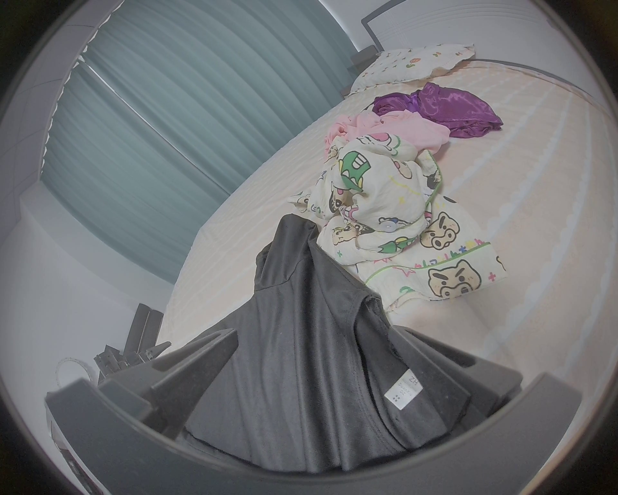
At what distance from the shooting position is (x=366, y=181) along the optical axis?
5.56 inches

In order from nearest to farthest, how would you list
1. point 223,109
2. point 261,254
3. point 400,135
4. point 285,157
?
1. point 400,135
2. point 261,254
3. point 285,157
4. point 223,109

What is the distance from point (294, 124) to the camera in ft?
3.916

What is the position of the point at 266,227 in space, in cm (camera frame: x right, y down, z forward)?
(-10.9, -5.2, 42.6)

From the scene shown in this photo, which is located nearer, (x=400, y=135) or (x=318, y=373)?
(x=318, y=373)

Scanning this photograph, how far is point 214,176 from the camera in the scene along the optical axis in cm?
129.6

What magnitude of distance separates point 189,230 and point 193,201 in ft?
1.185

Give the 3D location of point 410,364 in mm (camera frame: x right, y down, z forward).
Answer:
(52, 59, 65)

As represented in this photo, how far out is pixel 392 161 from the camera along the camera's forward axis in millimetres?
142

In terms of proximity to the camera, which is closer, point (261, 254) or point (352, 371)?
point (352, 371)

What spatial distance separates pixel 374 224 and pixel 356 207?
0.090ft

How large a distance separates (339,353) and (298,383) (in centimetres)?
5.5

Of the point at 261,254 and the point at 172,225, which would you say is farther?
the point at 172,225

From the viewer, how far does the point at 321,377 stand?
148 mm

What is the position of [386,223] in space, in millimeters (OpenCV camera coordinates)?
(74, -23, 149)

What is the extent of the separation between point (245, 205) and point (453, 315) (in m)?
0.746

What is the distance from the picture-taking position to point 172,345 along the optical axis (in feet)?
1.413

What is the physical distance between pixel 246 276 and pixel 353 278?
10.09 inches

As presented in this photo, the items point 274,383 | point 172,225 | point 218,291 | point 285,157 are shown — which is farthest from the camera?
point 172,225

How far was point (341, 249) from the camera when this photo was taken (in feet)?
0.626

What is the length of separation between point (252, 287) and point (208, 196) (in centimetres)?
147.5

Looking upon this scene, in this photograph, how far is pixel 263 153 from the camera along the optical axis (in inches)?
50.62

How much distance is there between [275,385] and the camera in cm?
17.0
